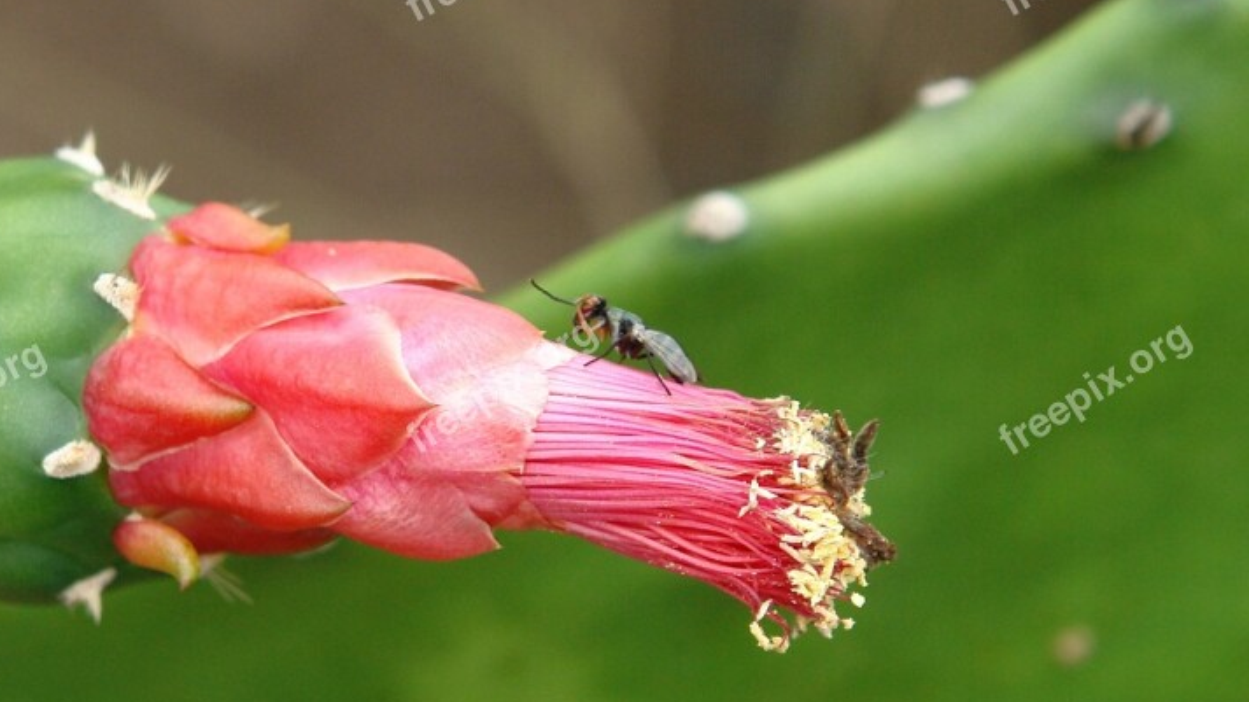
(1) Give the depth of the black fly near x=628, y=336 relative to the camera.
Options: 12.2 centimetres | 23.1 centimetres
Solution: 12.2 centimetres
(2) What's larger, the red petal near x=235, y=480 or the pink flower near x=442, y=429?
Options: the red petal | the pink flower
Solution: the pink flower
